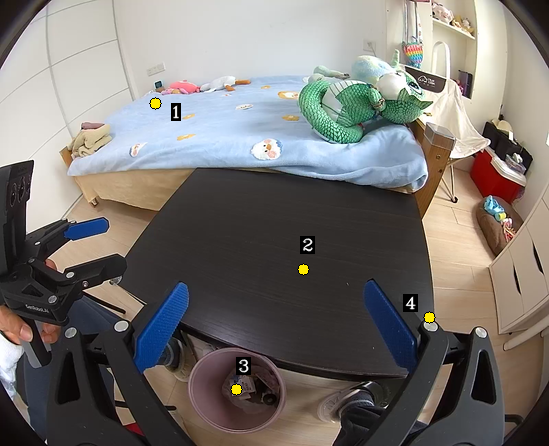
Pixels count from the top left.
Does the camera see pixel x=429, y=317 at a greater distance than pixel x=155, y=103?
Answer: no
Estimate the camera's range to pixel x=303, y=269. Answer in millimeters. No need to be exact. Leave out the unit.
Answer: 327
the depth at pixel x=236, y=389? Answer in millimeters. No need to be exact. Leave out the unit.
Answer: 437
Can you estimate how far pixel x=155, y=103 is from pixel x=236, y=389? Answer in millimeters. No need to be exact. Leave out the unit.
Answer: 1725
